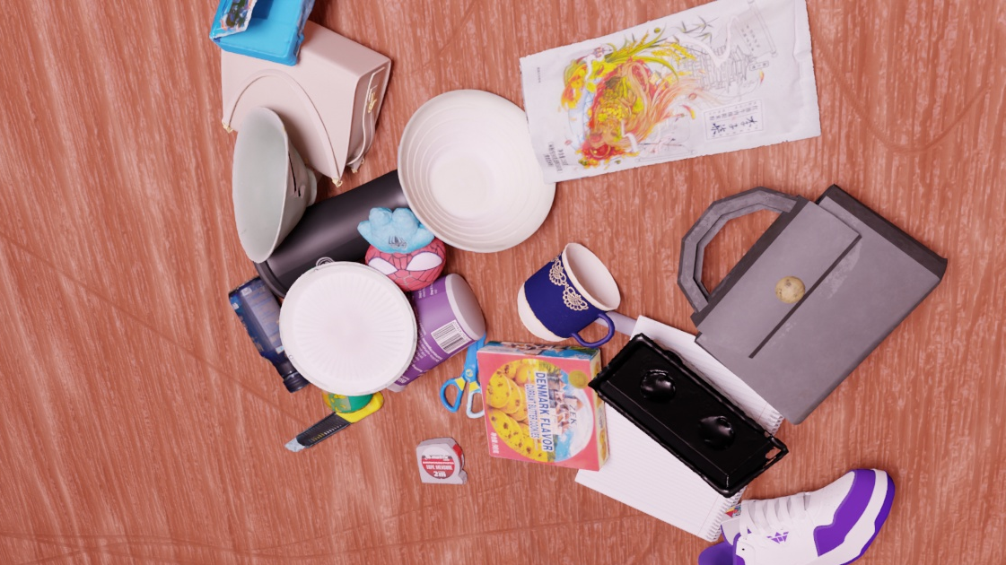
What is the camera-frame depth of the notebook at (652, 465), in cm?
93.6
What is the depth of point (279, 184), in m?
0.894
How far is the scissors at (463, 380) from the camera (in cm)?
102.6
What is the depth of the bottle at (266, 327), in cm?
109.4
